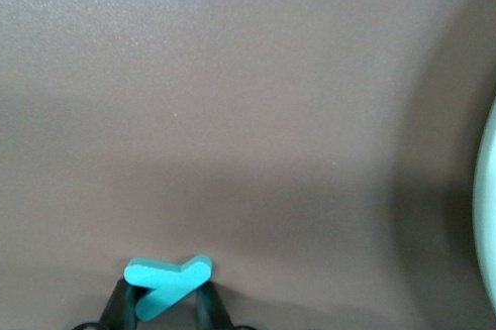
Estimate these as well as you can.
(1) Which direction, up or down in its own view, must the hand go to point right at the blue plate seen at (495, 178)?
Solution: Up.
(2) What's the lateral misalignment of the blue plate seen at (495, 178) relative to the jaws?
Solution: 3.9 inches to the right.
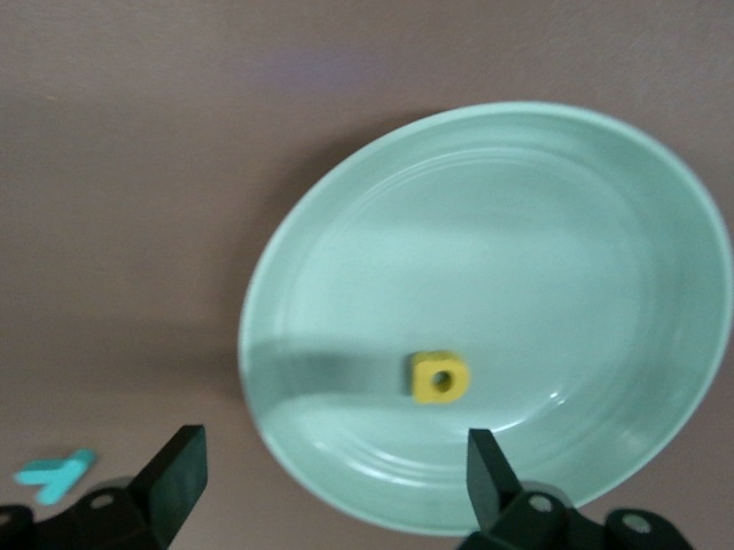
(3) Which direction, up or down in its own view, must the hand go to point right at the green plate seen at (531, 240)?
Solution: Up.
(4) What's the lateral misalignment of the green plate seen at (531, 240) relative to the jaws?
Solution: 3.1 inches to the right.
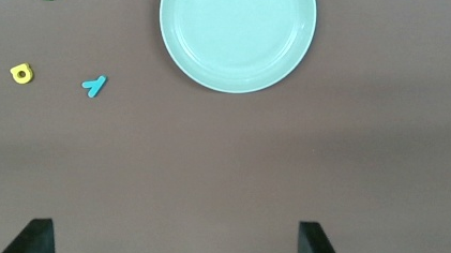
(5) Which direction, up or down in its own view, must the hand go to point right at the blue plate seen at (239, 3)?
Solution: Up.
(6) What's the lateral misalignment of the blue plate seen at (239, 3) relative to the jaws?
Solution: 2.2 inches to the right.
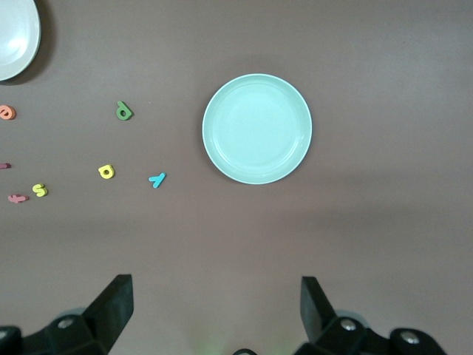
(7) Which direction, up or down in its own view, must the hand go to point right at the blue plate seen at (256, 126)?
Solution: Up.
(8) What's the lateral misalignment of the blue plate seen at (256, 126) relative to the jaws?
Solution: 1.9 inches to the right.
